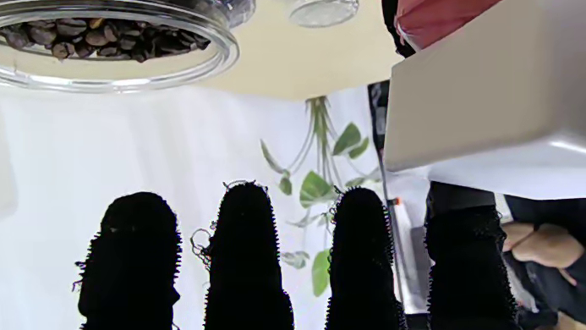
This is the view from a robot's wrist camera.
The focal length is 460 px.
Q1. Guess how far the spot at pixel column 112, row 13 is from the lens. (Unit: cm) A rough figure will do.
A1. About 15 cm

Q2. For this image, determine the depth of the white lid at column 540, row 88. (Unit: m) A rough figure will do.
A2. About 0.07 m

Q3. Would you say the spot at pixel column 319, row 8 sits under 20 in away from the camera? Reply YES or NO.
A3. YES

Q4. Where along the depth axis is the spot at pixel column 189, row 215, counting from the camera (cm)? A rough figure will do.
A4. About 68 cm

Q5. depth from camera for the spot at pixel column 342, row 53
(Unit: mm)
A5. About 680 mm

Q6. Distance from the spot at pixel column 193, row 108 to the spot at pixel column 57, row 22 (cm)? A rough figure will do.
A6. About 56 cm

